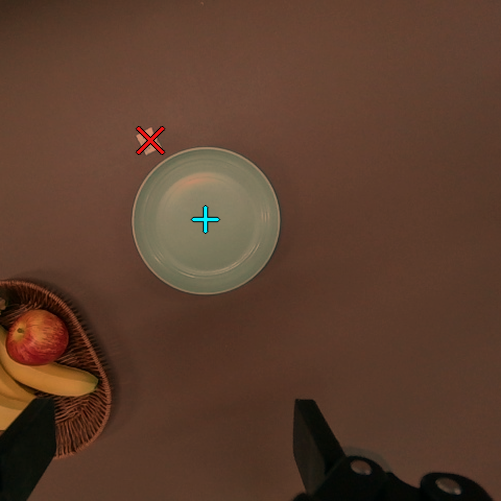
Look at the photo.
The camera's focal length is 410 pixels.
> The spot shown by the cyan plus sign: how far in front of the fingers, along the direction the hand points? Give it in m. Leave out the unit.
0.403
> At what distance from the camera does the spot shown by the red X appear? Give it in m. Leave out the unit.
0.545
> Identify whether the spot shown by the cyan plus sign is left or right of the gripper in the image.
right
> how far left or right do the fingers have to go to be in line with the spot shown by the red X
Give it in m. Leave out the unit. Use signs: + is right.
-0.060
